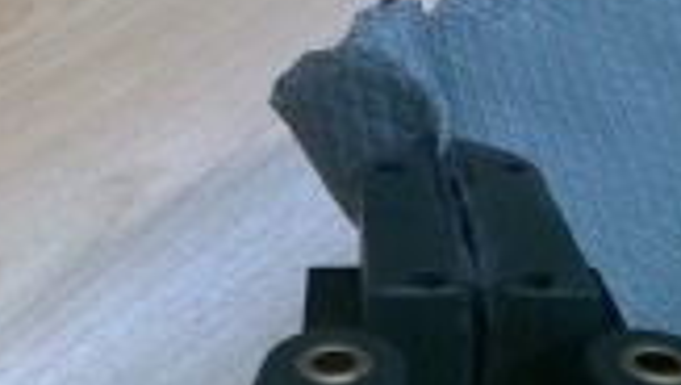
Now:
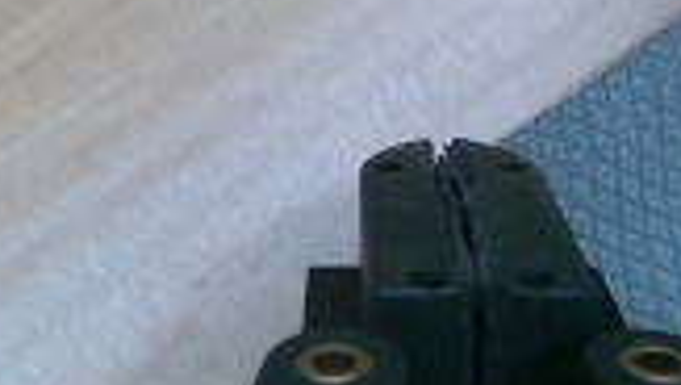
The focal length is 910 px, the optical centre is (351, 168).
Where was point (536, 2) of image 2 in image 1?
out of view
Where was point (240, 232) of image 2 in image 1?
out of view
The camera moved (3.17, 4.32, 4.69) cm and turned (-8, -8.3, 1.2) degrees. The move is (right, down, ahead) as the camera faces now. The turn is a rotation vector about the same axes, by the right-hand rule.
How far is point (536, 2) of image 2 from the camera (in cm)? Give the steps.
In image 1: out of view, so can't triangulate
Estimated depth ~ 13.3 cm
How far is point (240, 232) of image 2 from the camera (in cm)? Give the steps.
In image 1: out of view, so can't triangulate
Estimated depth ~ 12.1 cm
